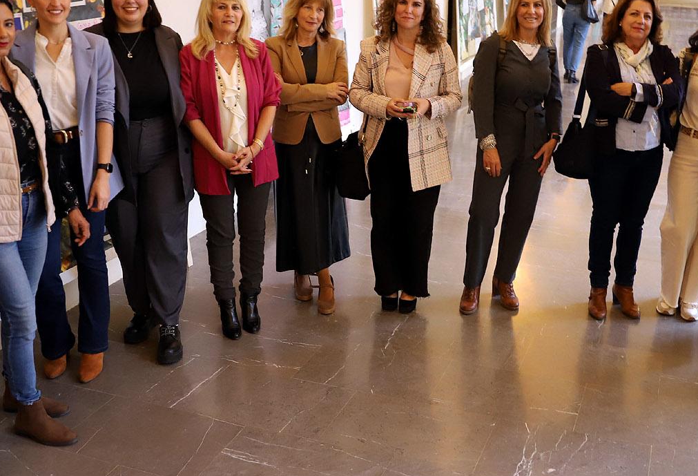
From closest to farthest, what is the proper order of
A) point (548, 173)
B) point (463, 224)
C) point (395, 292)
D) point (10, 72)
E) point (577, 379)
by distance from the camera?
point (10, 72), point (577, 379), point (395, 292), point (463, 224), point (548, 173)

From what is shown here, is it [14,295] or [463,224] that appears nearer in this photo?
[14,295]

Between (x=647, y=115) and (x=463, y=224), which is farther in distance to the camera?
(x=463, y=224)

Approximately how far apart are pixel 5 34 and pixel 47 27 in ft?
1.29

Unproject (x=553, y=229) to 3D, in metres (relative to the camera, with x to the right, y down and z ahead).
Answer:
(1.46, -0.06, 5.57)

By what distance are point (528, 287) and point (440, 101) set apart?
4.64ft

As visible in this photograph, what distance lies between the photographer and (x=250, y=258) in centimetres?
412

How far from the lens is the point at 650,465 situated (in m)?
3.10

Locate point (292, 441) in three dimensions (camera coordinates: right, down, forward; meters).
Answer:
(-0.23, 0.82, 3.29)

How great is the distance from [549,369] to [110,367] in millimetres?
2095

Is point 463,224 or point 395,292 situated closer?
point 395,292

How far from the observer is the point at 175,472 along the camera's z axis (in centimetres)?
311

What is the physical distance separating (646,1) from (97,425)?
10.2 feet

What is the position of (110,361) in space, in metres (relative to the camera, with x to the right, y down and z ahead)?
(-1.14, 0.59, 3.91)

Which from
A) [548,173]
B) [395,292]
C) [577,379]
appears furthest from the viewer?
[548,173]

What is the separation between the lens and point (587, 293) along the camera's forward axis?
457 cm

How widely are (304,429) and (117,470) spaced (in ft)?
2.43

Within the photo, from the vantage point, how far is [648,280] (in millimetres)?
4753

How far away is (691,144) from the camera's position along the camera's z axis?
12.4ft

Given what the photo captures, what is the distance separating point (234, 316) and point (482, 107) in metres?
1.64

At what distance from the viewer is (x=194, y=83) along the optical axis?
3640 millimetres

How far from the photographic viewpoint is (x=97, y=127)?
3.38 m

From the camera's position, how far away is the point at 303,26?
3829 millimetres
